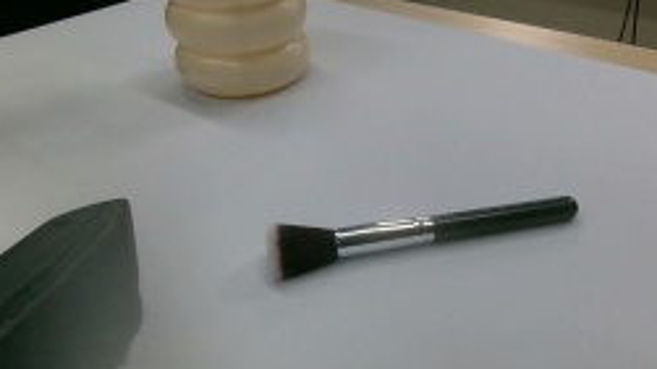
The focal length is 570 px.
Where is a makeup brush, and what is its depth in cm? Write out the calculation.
Position in the image: (307, 247)
Edges: (274, 253), (535, 226)
Apparent span = √((535 - 274)² + (253 - 226)²) = 262 px
True span ≈ 12.4 cm
Distance = focal length · true span / apparent span = 570 · 12.4 / 262 = 27.0 cm
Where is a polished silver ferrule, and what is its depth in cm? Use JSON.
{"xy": [391, 234], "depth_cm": 26.1}
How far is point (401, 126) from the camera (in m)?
0.36
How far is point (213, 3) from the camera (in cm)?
36.7
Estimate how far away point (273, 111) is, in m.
0.39
